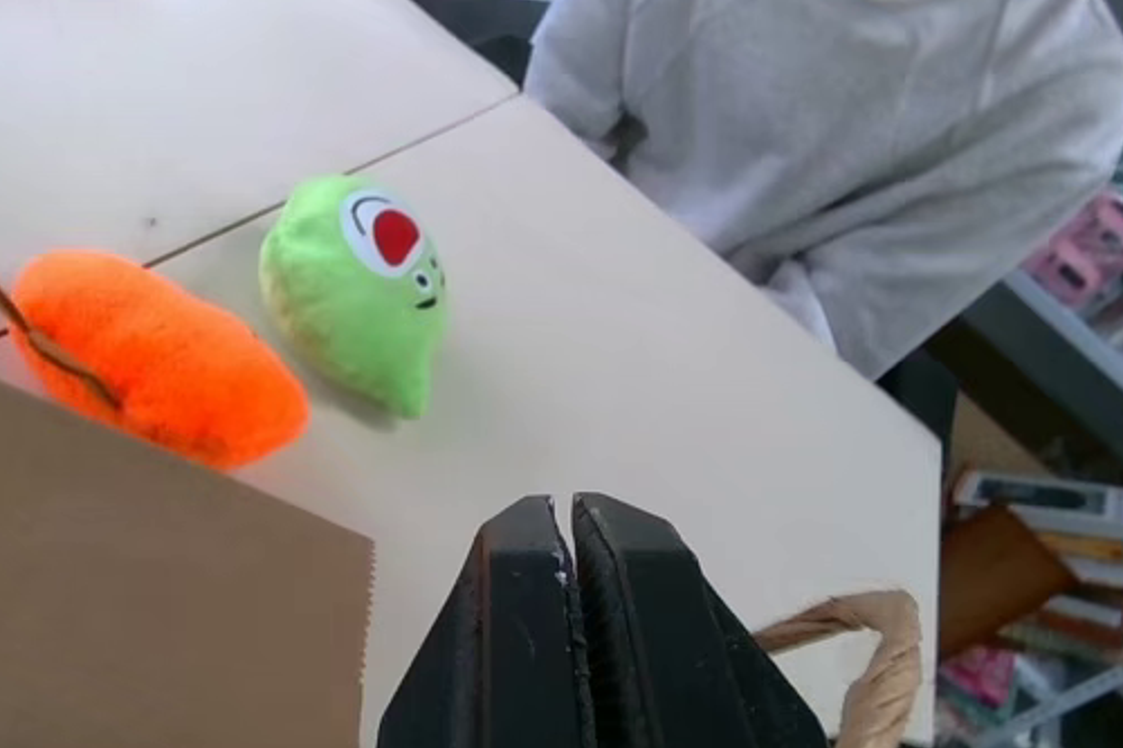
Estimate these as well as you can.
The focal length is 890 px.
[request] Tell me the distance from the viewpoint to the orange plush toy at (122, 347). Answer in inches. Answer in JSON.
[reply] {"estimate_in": 9.7}
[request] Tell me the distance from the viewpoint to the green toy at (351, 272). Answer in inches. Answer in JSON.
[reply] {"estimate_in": 12.2}
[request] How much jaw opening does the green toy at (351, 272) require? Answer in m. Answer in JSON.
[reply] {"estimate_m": 0.072}
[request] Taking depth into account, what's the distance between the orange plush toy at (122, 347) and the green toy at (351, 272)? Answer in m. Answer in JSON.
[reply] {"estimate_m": 0.092}
